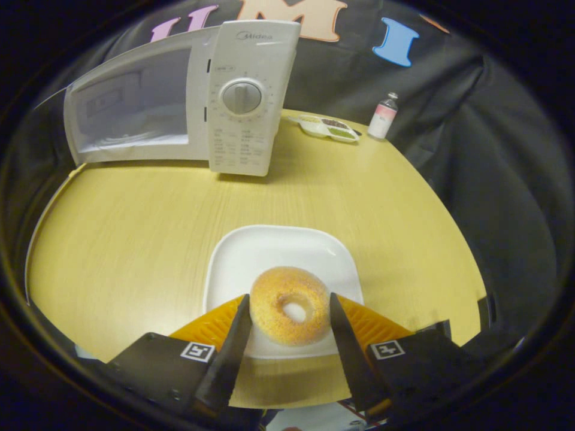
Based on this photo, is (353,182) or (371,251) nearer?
(371,251)

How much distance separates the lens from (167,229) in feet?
0.629

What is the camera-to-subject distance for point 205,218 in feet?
0.703

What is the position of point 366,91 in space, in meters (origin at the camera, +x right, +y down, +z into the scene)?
(0.289, -0.520, 0.515)

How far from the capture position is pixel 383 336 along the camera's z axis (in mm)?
73

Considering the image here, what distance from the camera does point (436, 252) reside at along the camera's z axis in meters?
0.245

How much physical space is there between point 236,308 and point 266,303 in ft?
0.073

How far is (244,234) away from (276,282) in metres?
0.086

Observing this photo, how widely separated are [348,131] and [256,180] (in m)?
0.377

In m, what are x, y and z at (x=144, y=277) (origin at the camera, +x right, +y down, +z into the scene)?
(-0.148, 0.071, 0.146)

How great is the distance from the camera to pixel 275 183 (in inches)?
11.11

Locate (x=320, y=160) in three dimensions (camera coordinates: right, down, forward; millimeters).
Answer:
(65, -121, 356)

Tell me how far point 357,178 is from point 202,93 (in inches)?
11.95

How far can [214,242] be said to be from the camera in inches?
7.67

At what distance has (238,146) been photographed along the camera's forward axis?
0.222m

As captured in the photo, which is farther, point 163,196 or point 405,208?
point 405,208

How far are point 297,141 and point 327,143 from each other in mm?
77

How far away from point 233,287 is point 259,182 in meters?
0.174

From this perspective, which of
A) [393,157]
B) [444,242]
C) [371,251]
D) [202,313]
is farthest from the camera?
[393,157]

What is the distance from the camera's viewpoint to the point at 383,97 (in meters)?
0.525

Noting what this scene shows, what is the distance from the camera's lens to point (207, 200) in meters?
0.234

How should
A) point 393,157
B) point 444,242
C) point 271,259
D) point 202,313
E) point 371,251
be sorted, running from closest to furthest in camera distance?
point 202,313, point 271,259, point 371,251, point 444,242, point 393,157

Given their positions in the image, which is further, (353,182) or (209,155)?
(353,182)
